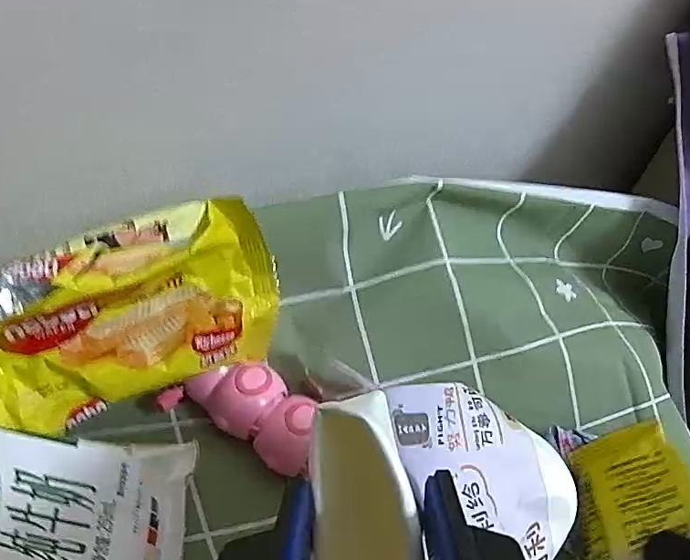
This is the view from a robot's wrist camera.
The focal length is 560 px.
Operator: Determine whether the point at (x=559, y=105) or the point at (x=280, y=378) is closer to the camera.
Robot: The point at (x=280, y=378)
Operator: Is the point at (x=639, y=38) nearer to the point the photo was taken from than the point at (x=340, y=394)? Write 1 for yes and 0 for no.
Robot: 0
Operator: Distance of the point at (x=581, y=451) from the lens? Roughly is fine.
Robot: 23cm
